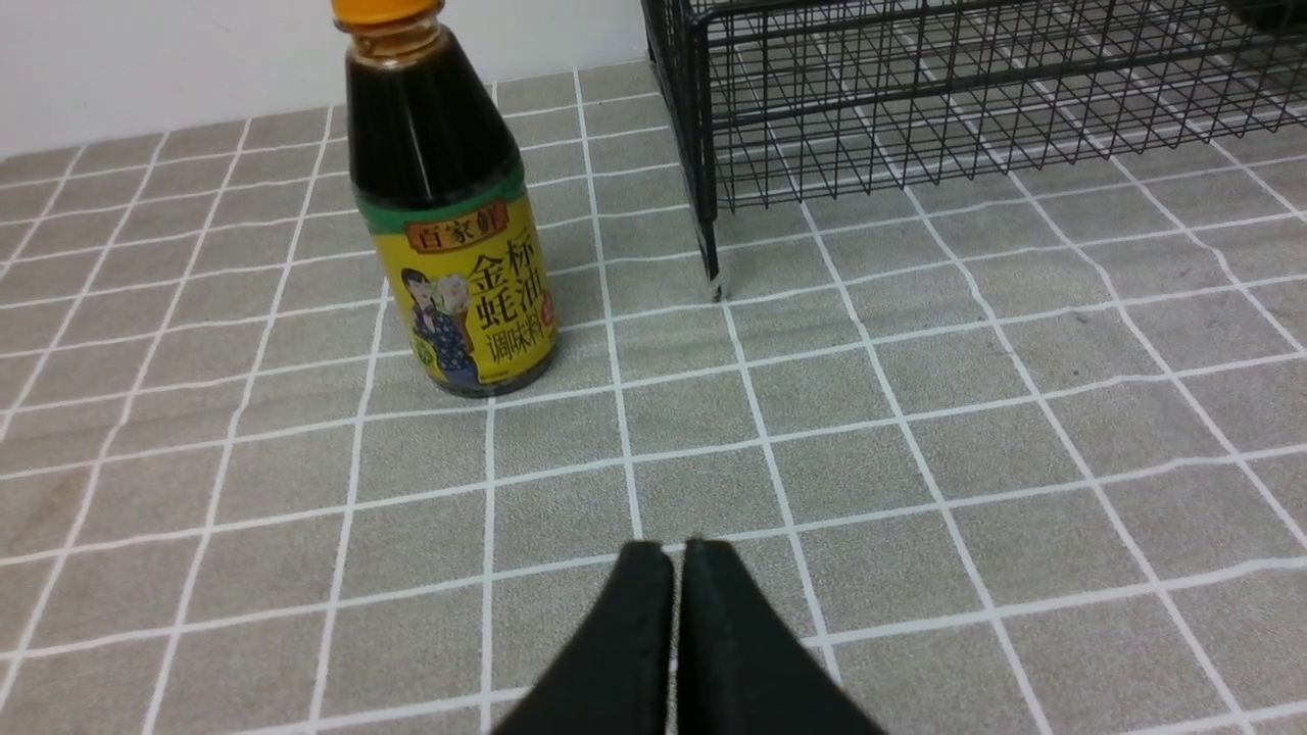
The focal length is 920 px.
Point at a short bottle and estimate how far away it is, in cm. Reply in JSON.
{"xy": [437, 175], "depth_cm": 28.3}
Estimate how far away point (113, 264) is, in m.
0.442
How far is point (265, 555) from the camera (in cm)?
29.8
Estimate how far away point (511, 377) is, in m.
0.340
